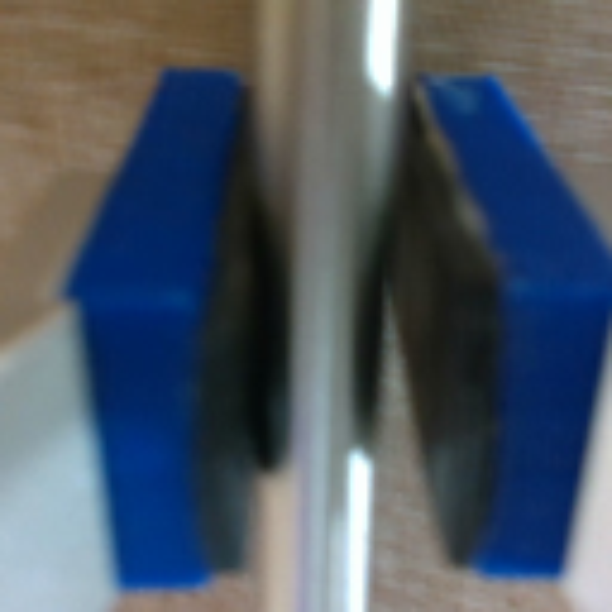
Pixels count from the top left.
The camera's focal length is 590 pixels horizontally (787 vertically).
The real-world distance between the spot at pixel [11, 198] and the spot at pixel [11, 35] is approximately 4.6 centimeters.
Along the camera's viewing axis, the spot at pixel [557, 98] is 24.9 centimeters out.
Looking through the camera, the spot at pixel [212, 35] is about 25.2 centimeters away.
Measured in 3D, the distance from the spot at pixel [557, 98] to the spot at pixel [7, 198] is 22.3 centimeters.
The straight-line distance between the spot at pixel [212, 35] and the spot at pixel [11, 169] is 9.0 centimeters.
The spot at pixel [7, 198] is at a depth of 22.8 centimeters.
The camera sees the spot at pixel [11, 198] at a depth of 23.0 centimeters.
